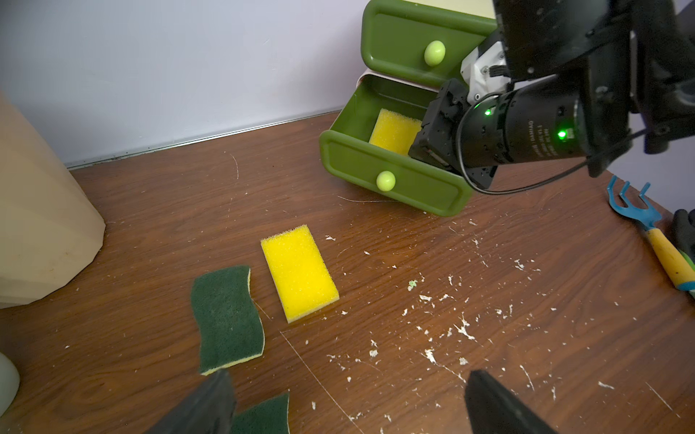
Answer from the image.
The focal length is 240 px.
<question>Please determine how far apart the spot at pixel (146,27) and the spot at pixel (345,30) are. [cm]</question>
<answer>34 centimetres.</answer>
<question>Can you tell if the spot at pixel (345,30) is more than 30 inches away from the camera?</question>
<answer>No.</answer>
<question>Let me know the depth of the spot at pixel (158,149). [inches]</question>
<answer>18 inches.</answer>
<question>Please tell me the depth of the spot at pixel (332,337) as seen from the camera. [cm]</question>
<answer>30 centimetres.</answer>
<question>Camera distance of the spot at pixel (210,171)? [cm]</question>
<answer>44 centimetres.</answer>
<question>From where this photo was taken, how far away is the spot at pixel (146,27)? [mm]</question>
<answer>372 millimetres.</answer>
